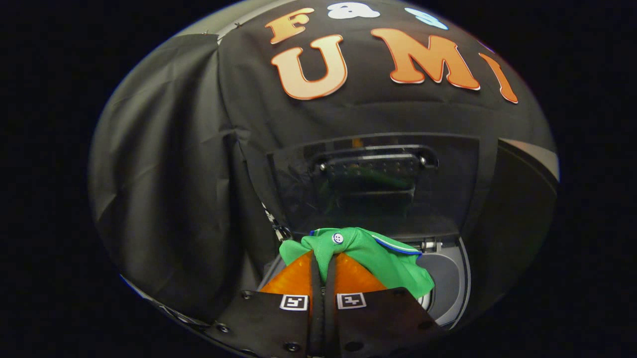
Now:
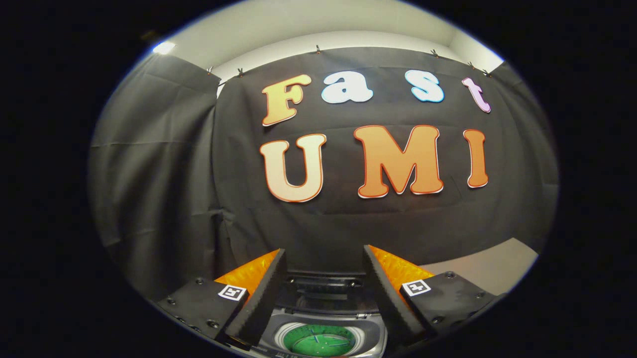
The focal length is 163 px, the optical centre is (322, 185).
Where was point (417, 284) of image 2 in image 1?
on the gripper
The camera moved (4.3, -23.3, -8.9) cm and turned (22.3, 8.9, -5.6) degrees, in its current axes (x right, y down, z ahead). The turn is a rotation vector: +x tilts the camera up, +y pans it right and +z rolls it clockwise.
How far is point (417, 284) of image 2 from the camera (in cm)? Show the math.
Same point in image 1: it moves with the camera, so can't triangulate
Estimated depth ≈ 6.6 cm
